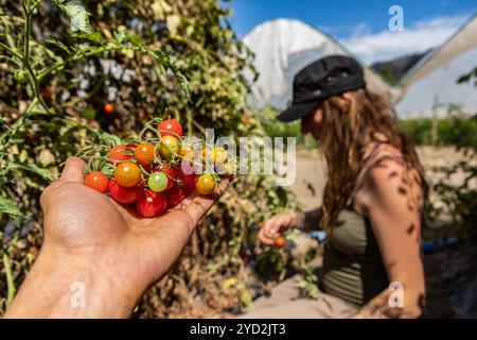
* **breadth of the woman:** 0.44 m
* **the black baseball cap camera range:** 1.63 m
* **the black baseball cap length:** 0.27 m
